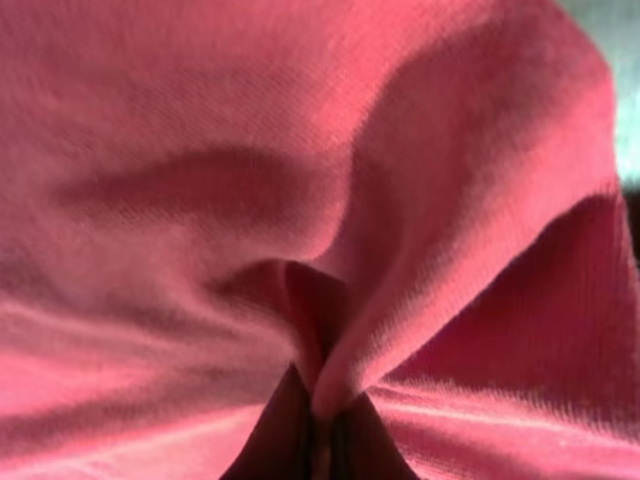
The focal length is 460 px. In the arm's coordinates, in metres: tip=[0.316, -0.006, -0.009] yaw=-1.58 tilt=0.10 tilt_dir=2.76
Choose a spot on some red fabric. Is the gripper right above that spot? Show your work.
Red fabric: pixel (230, 174)
Spot straight below the gripper: (320, 349)
Gap right in the image ≈ -0.016 m
Gap up in the image ≈ 0.043 m
Image right, in the arm's axes = (cos(yaw), sin(yaw)) = (cos(-1.58), sin(-1.58)) = (-0.009, -1.000)
Image up, in the arm's axes = (-sin(yaw), cos(yaw)) = (1.000, -0.009)
Move = gap right × image right + gap up × image up = -0.016 × (-0.009, -1.000) + 0.043 × (1.000, -0.009) = (0.043, 0.016) m
New position = tip + move = (0.316, -0.006) + (0.043, 0.016) = (0.359, 0.010) m
Distance to move = √(0.043² + 0.016²) = 0.046 m
Lined up (within 0.02 m)? 0.046 ≥ 0.02, so no
